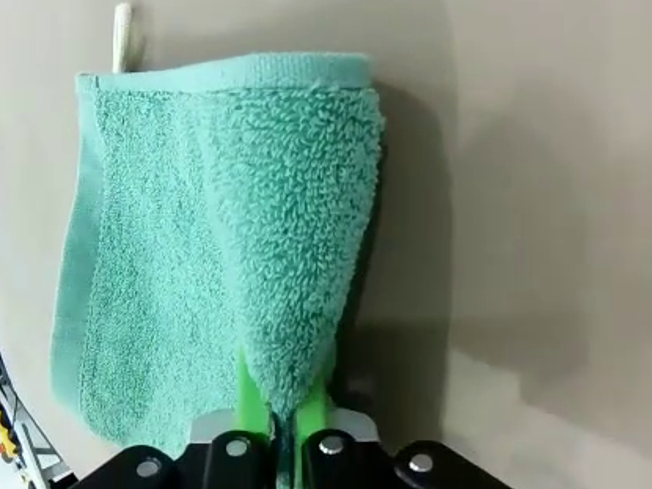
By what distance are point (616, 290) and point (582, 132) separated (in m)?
0.036

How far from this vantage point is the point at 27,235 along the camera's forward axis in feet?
1.411

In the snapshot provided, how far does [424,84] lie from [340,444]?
0.288ft

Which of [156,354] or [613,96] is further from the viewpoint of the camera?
[156,354]

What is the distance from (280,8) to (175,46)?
63 mm

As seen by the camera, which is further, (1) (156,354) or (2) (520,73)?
(1) (156,354)

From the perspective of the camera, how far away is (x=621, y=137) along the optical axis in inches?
4.26

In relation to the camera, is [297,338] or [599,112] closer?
[599,112]

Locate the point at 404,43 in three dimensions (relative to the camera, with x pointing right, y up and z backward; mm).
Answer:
(21, 51, -139)

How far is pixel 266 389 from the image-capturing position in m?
0.133

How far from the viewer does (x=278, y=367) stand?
5.17 inches

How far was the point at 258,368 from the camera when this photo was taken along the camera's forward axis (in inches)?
5.24

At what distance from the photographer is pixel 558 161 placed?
0.120 metres

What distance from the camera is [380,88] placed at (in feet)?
0.486

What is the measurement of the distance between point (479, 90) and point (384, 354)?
0.086 meters

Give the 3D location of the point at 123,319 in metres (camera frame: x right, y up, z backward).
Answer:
(-0.082, -0.031, -0.221)

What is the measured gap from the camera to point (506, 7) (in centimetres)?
11.7
